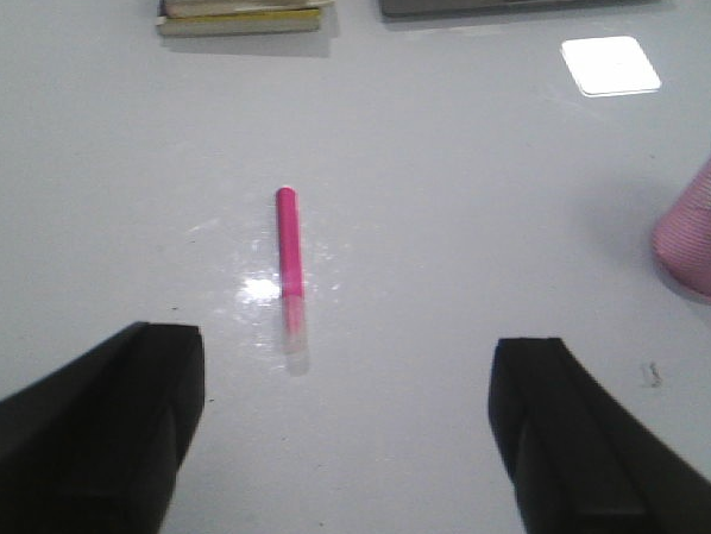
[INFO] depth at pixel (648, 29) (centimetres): 56.4
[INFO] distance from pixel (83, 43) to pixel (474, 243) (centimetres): 41.3
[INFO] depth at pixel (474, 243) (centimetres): 42.8
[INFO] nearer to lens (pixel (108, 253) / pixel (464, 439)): pixel (464, 439)
